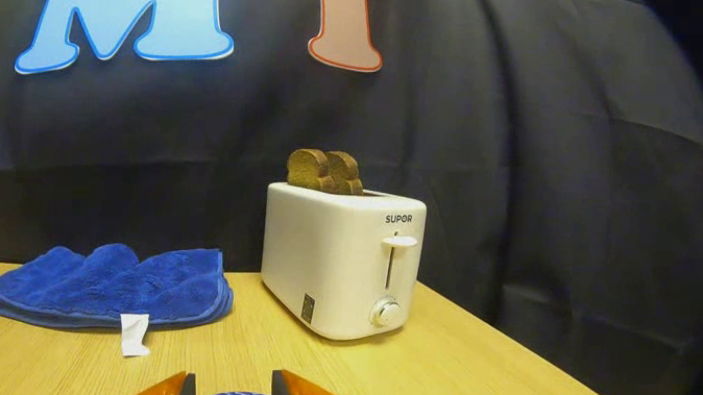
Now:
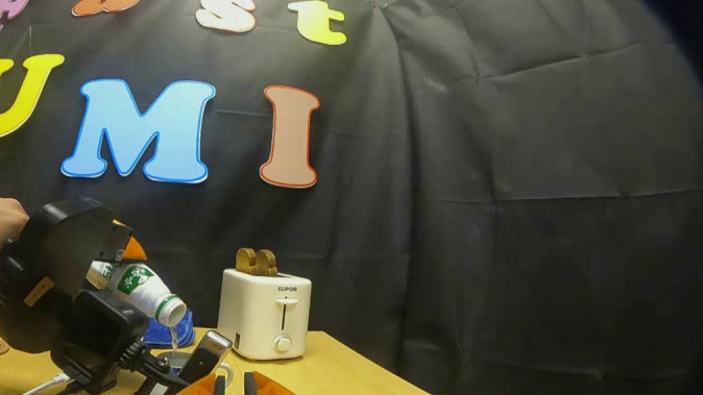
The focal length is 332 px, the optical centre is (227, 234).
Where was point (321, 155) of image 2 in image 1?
[385, 36]
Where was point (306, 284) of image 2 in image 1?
[419, 208]
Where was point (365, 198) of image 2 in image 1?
[446, 94]
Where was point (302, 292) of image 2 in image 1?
[417, 223]
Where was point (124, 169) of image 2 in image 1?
[105, 51]
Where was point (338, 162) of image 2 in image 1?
[406, 46]
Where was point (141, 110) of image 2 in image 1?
out of view
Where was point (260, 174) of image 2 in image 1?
[308, 50]
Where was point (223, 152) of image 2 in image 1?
[253, 22]
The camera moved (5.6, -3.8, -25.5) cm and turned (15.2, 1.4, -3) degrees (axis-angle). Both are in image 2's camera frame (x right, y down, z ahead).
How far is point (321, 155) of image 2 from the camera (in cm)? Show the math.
In image 1: (385, 36)
Lens distortion: too large to triangulate
Depth ≈ 82.4 cm
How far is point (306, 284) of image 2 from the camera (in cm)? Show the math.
In image 1: (419, 208)
Lens distortion: too large to triangulate
Depth ≈ 55.0 cm
